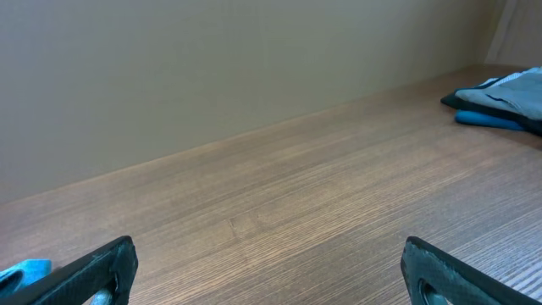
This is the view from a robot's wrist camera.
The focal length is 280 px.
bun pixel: not in the image
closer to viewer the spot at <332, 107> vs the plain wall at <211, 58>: the plain wall at <211, 58>
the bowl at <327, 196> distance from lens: bowl not found
